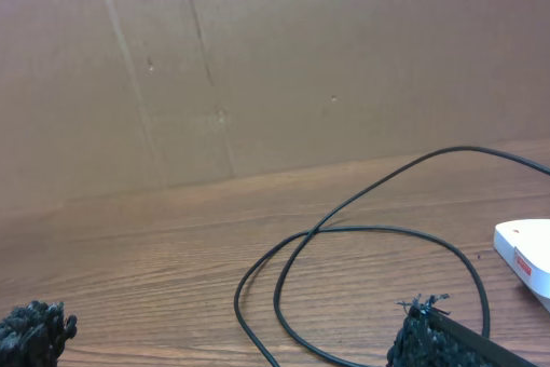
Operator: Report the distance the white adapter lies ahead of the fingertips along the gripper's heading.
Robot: about 0.175 m
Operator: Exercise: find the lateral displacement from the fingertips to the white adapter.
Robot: right by 0.252 m
